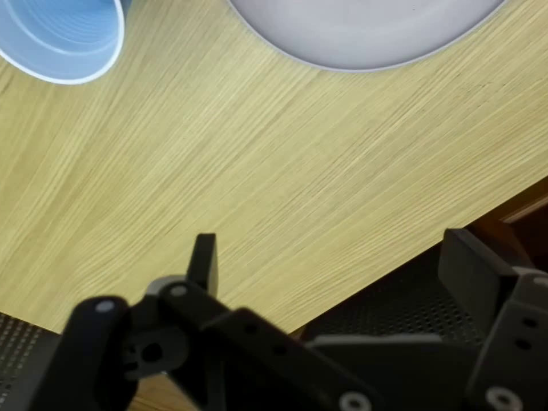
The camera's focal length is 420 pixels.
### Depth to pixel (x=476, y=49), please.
About 37.8 cm

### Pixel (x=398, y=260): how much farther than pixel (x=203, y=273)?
About 43.7 cm

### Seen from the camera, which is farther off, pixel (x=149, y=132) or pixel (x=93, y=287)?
Pixel (x=93, y=287)

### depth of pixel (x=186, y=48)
About 37.1 cm

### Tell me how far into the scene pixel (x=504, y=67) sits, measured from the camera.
About 38.9 cm

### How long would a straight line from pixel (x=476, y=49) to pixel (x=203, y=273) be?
About 35.8 cm

